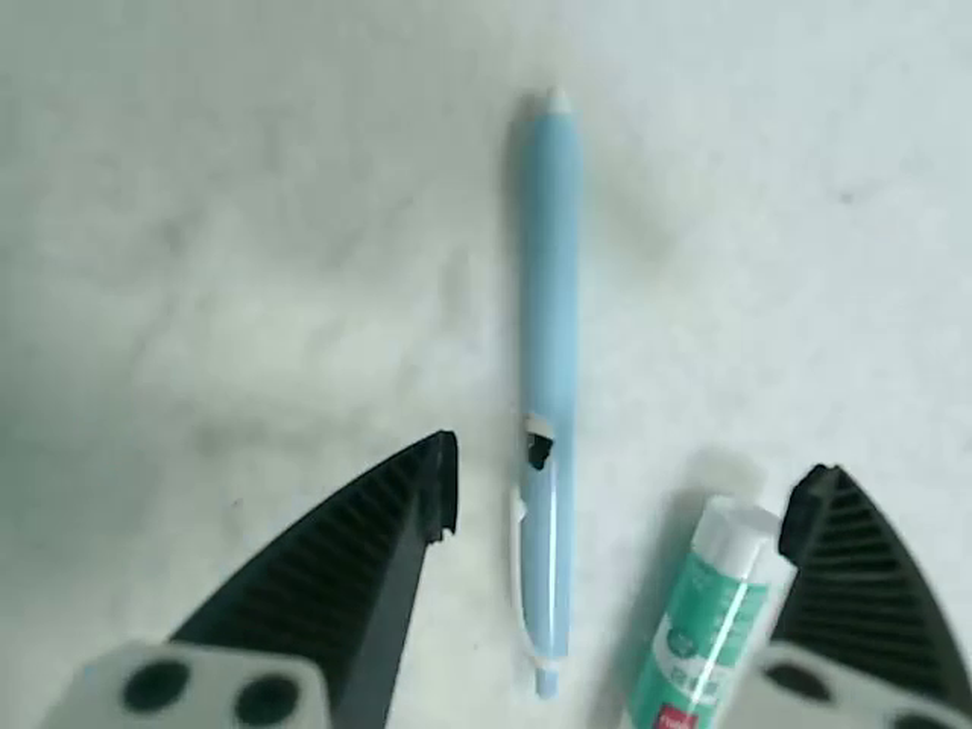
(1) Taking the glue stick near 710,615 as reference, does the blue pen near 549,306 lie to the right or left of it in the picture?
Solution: left
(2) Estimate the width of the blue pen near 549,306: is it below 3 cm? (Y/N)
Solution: Y
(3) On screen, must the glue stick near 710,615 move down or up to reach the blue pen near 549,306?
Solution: up
